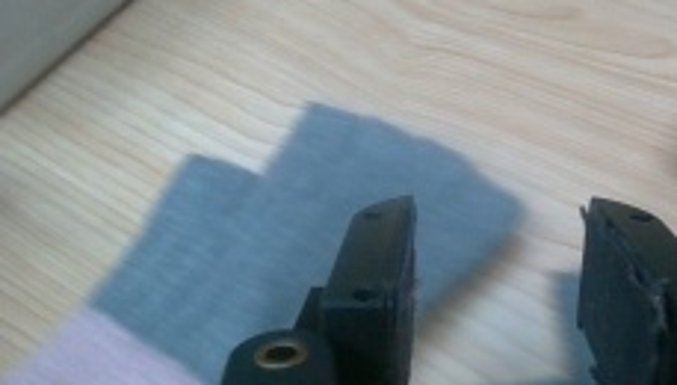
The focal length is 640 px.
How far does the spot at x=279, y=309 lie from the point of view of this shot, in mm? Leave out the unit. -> 192
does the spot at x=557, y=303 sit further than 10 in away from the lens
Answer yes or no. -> No.
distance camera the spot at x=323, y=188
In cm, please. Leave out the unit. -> 21.6
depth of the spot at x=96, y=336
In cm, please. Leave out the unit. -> 20.1
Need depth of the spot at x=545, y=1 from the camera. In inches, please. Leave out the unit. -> 10.3
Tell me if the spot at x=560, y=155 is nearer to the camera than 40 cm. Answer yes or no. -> Yes.
